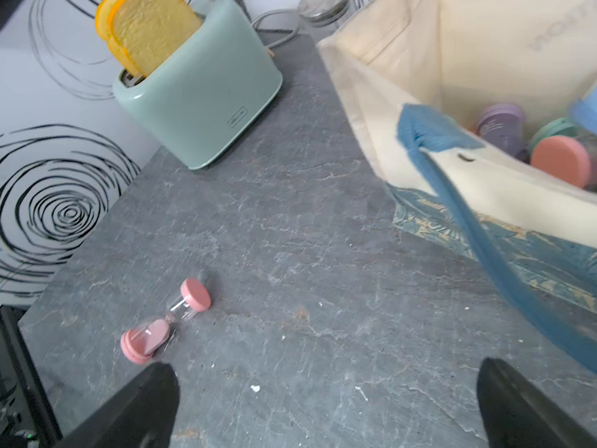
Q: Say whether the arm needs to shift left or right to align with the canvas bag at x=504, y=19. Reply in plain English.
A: The side of the gripper that the canvas bag at x=504, y=19 is on is the right.
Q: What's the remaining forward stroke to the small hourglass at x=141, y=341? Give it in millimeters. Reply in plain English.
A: Only counting the approach direction, the small hourglass at x=141, y=341 is forward of the fingertip plane by 212 millimeters.
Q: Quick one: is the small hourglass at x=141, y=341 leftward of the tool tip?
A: Yes
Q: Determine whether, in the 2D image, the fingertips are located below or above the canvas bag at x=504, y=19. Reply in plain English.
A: The fingertips appear below the canvas bag at x=504, y=19 in the 2D image.
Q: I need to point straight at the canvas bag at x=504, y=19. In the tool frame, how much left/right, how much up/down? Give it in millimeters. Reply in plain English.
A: To line the gripper up with the canvas bag at x=504, y=19 in its own frame, it should move 133 millimeters right and 88 millimeters up.
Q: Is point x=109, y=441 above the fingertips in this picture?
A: No.
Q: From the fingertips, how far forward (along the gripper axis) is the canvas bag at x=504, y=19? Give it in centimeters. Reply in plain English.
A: To be level with the canvas bag at x=504, y=19, the gripper must still advance 21.2 centimeters.
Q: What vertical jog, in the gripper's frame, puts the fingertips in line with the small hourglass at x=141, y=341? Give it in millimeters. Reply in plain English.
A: In the end effector's frame, the vertical correction needed to align with the small hourglass at x=141, y=341 is 239 millimeters down.
